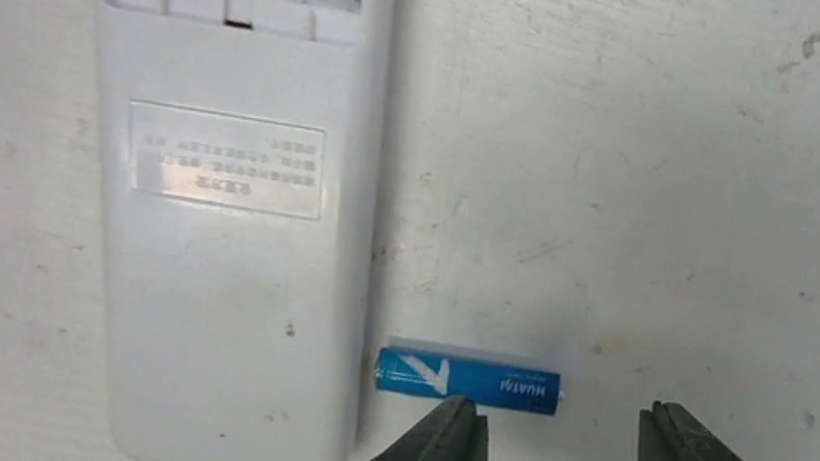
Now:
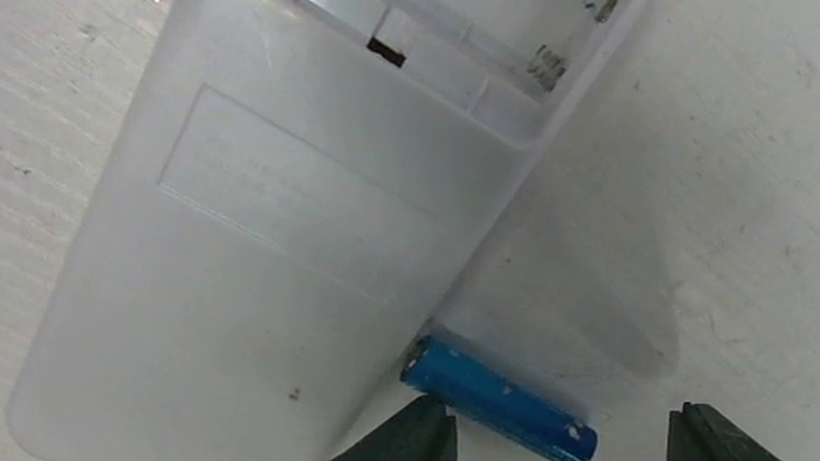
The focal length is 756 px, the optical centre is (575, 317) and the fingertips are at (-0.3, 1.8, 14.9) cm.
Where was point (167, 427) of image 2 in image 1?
[214, 398]
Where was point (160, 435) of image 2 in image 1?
[214, 408]
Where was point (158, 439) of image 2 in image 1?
[214, 412]
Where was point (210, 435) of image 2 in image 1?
[248, 394]
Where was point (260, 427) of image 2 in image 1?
[279, 371]
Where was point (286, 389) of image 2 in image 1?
[282, 327]
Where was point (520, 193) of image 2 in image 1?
[387, 90]
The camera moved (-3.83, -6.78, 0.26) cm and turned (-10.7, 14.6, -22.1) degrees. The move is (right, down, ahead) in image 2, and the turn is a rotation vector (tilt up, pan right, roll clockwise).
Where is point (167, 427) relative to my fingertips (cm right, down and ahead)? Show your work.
Same point in image 1: (214, 398)
Lens distortion: small
Corrected for the turn = (214, 398) rotated by (10.7, -14.6, 22.1) degrees = (-42, 49)
Parallax in y = 49 − 427 = -378 px
Pixels from centre = 49 − 317 = -268 px
Depth = (focal length × move down − pixels from centre × move ahead) ÷ parallax = (756 × (-6.78) − (-268) × 0.26) ÷ (-378) = (-5125.68 − (-69.68)) ÷ (-378) = -5056 ÷ (-378) = 13.4 cm
Right of the camera = (x − centre x) × depth ÷ focal length = (167 − 575) × 13.4 ÷ 756 = -7.2 cm
Down from the camera = (y − centre y) × depth ÷ focal length = (427 − 317) × 13.4 ÷ 756 = 1.9 cm
Offset = (right, down, depth) − fingertips = (-7.2, 1.9, 13.4) − (-0.3, 1.8, 14.9) = (-6.9, 0.1, -1.5) cm
Is that point where the fingertips would close? no
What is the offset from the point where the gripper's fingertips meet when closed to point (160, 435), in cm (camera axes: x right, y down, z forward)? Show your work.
Same point in image 1: (214, 408)
Lens distortion: small
Corrected for the turn = (214, 408) rotated by (10.7, -14.6, 22.1) degrees = (-46, 60)
Parallax in y = 60 − 435 = -375 px
Pixels from centre = 60 − 317 = -257 px
Depth = (focal length × move down − pixels from centre × move ahead) ÷ parallax = (756 × (-6.78) − (-257) × 0.26) ÷ (-375) = (-5125.68 − (-66.82)) ÷ (-375) = -5058.86 ÷ (-375) = 13.5 cm
Right of the camera = (x − centre x) × depth ÷ focal length = (160 − 575) × 13.5 ÷ 756 = -7.4 cm
Down from the camera = (y − centre y) × depth ÷ focal length = (435 − 317) × 13.5 ÷ 756 = 2.1 cm
Offset = (right, down, depth) − fingertips = (-7.4, 2.1, 13.5) − (-0.3, 1.8, 14.9) = (-7.1, 0.3, -1.4) cm
Is that point where the fingertips would close? no
